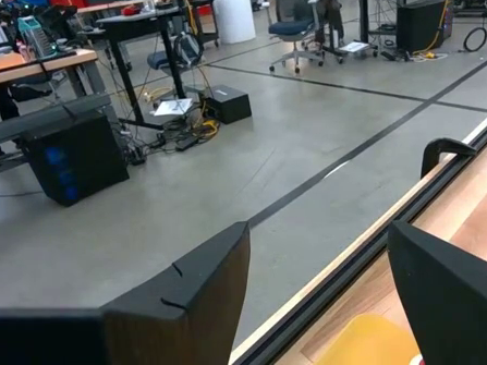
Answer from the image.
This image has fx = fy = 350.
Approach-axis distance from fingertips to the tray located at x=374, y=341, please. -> Still 11.6 centimeters.
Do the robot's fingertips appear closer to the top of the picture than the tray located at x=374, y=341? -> Yes.
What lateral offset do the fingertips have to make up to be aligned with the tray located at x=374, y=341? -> Roughly 5.5 centimeters to the right.
